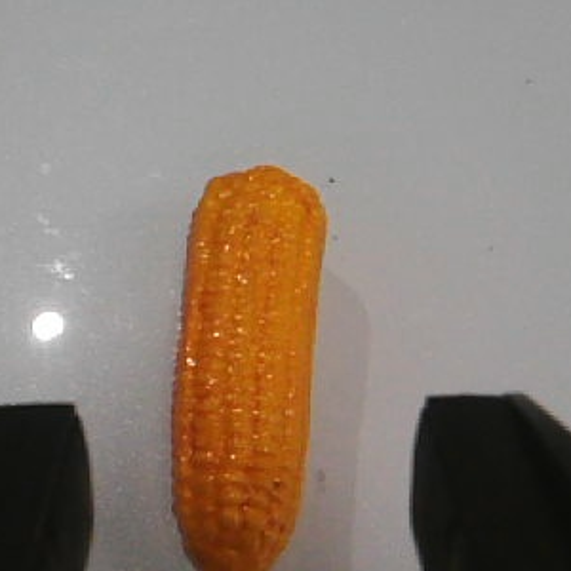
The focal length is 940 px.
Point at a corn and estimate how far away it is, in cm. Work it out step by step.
Location: (240, 427)
Endpoints: (178, 376), (308, 387)
Size in pixels = √((308 - 178)² + (387 - 376)²) = 130 px
Real size ≈ 3.9 cm
Distance = focal length · real size / size in pixels = 940 · 3.9 / 130 = 28.2 cm
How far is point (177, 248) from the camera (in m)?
0.350
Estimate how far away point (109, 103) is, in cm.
39.6
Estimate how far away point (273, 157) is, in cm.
37.2
